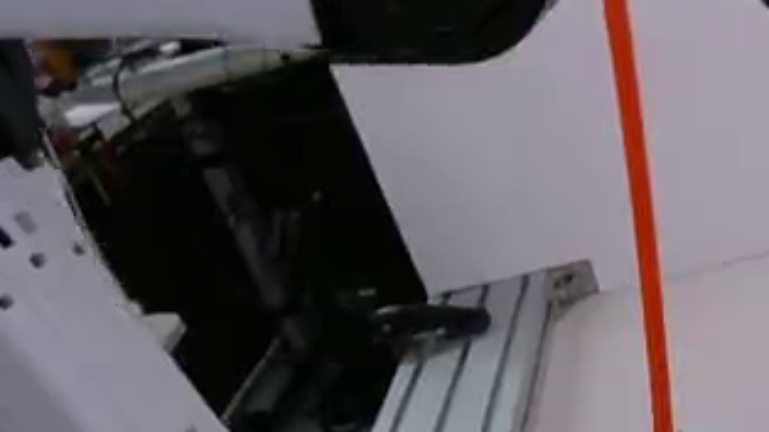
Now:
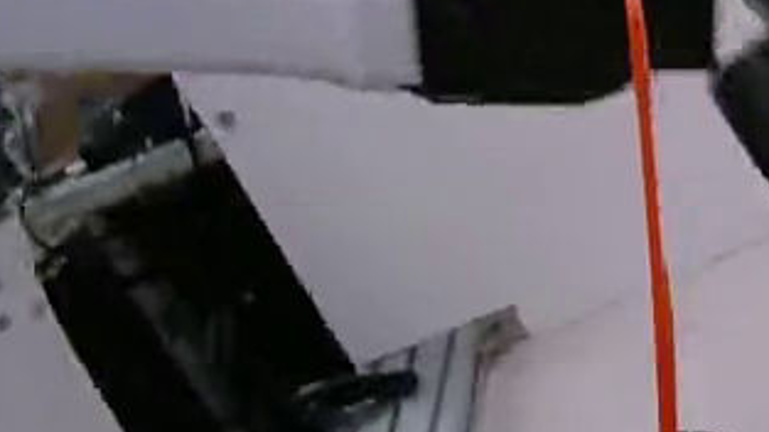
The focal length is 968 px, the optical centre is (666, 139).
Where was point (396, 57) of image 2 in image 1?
moved
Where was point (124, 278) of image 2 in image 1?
[199, 158]
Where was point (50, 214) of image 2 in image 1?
[138, 89]
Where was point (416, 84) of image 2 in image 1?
moved
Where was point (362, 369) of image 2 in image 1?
[434, 299]
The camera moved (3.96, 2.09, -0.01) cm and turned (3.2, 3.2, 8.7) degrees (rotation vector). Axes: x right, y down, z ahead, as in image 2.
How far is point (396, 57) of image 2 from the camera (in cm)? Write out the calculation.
Match in image 1: it moved, so can't triangulate
Estimated depth ~ 24.0 cm
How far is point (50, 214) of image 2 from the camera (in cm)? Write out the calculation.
Match in image 1: (138, 89)
Lens distortion: too large to triangulate
Estimated depth ~ 171.7 cm
